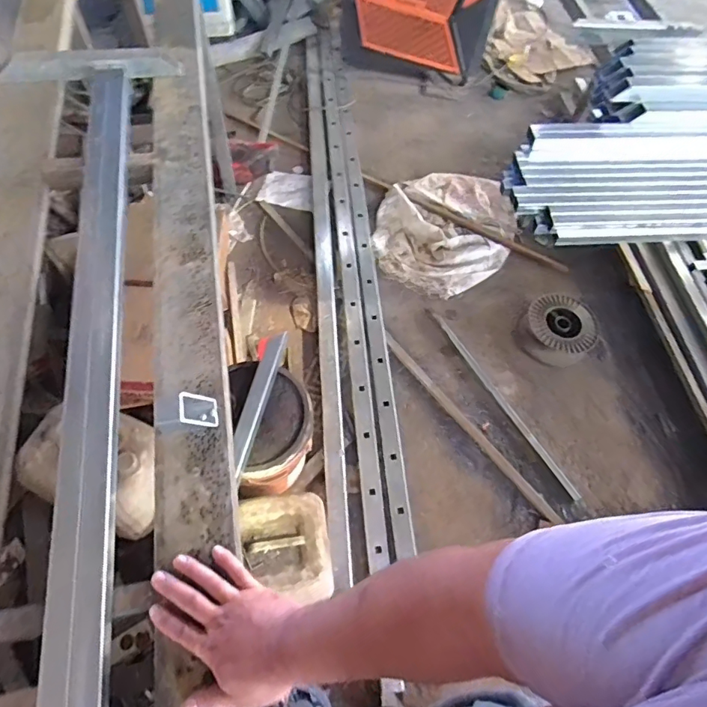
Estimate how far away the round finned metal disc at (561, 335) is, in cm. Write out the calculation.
Endpoints: (512, 333), (599, 332)
Physical size ≈ 30.1 cm
Size in the image = √((599 - 512)² + (333 - 332)²) = 87 px
Focal length ≈ 490 px
Distance from the camera = focal length · physical size / size in the image = 490 · 30.1 / 87 = 169.5 cm
